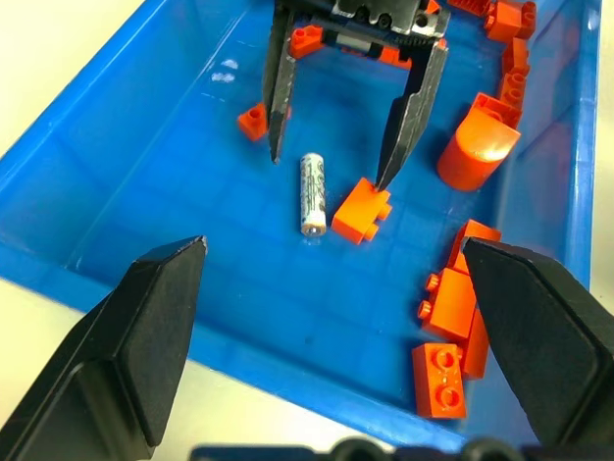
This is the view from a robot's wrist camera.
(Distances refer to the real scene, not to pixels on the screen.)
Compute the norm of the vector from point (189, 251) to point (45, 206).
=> Approx. 11.3 centimeters.
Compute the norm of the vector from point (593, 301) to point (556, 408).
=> Approx. 2.0 centimeters.
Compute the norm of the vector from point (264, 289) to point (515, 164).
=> Approx. 16.0 centimeters.
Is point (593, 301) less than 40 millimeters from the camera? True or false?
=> False.
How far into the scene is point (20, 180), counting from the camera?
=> Approx. 14.8 centimeters.
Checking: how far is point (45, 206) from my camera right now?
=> Approx. 16.3 centimeters.
